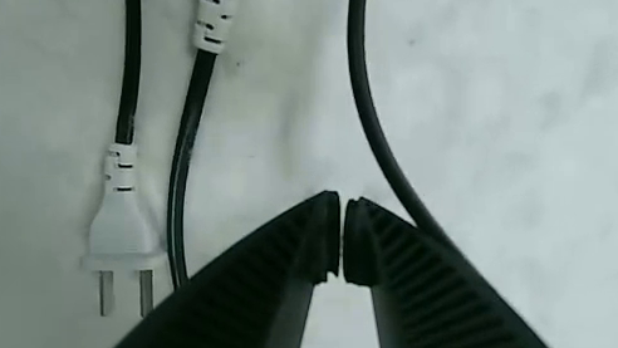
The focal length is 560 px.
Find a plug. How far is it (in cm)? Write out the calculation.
Position in the image: (124, 243)
Edges: (91, 225), (157, 238)
Apparent size = √((157 − 91)² + (238 − 225)²) = 67 px
Physical size ≈ 1.9 cm
Distance from the camera = focal length × physical size ÷ apparent size = 560 × 1.9 ÷ 67 = 15.9 cm
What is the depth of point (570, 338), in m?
0.181
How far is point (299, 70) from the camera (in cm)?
16.3
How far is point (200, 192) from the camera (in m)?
0.174
